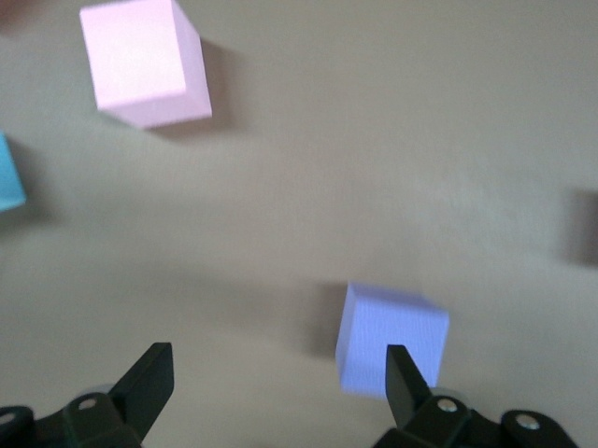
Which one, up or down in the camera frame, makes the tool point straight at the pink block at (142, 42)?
up

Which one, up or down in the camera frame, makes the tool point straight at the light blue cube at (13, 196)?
up

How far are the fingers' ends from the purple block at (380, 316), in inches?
3.6

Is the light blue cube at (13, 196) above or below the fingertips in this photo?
above

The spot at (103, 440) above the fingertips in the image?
no

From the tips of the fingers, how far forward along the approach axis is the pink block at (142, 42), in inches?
3.0

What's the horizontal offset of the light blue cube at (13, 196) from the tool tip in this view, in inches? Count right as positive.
-8.5

